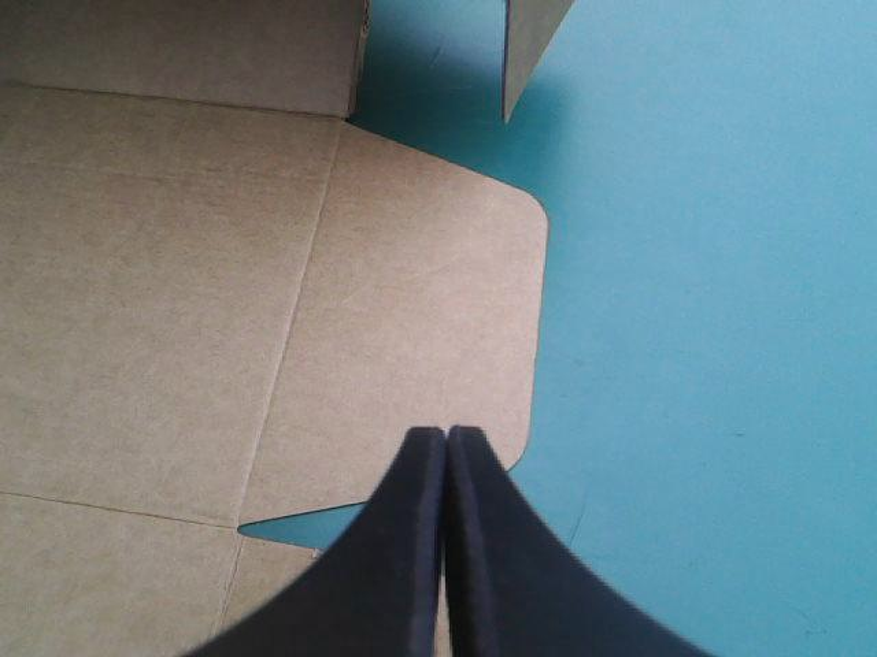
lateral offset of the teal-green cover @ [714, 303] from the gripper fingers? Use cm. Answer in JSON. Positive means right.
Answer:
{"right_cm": 10.6}
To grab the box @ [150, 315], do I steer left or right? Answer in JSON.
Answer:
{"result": "left"}
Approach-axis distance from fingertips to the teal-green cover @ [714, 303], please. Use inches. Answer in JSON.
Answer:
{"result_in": 5.7}
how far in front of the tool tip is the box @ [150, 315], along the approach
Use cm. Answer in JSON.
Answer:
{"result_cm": 14.9}
